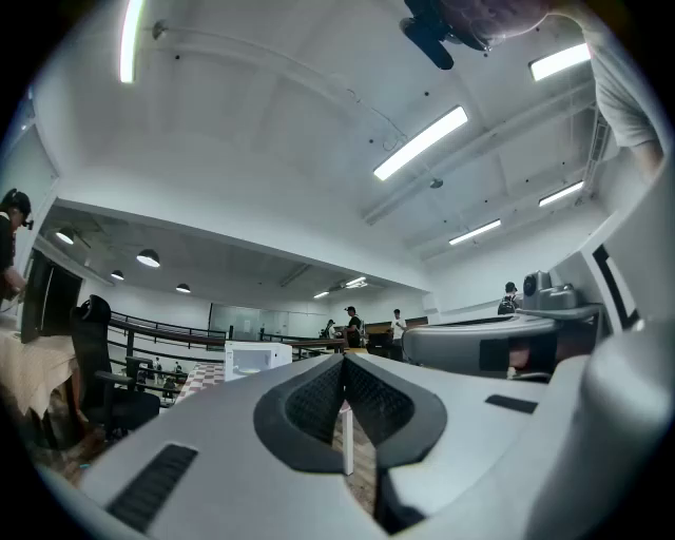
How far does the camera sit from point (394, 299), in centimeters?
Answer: 551.9 cm.
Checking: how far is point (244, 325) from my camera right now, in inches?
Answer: 211.1 in.
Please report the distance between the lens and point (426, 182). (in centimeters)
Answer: 238.1 cm.
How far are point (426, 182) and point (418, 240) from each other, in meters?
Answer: 1.925 m.
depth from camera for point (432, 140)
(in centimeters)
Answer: 122.9 cm.
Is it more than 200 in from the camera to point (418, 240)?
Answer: No.
